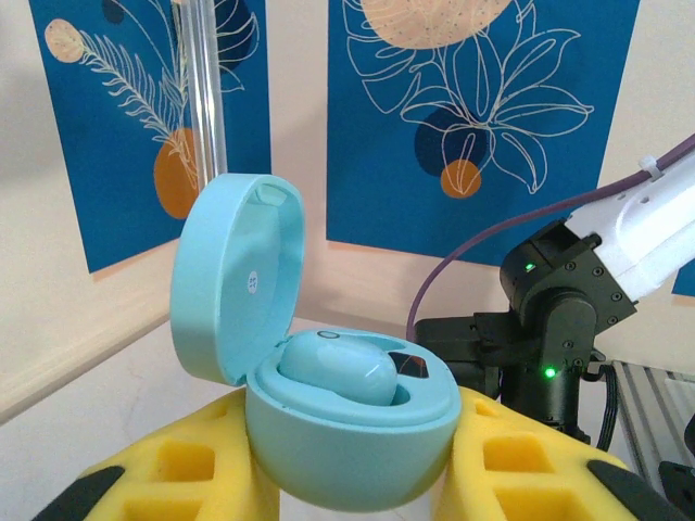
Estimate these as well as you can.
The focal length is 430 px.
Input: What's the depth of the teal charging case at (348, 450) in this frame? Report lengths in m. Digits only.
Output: 0.066
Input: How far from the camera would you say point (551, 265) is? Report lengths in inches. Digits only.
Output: 10.8
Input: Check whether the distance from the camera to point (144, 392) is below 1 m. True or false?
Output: True
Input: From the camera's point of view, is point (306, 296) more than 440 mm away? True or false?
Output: True
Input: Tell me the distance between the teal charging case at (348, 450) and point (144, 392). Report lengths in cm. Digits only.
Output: 59.6
